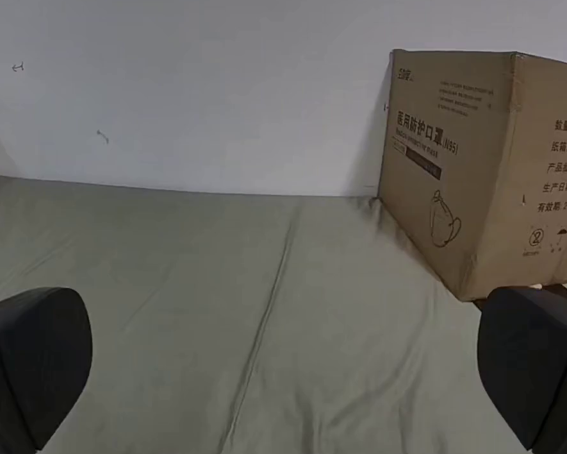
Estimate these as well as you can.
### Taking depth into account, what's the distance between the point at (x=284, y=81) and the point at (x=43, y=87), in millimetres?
About 808 millimetres apart.

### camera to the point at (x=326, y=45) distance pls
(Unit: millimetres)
Looks like 996 millimetres.

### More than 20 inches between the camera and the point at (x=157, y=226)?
Yep

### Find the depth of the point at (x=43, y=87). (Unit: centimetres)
97.0 centimetres.

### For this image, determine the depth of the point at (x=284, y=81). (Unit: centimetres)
About 103.8 centimetres.

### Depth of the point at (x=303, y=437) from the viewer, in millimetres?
About 432 millimetres.

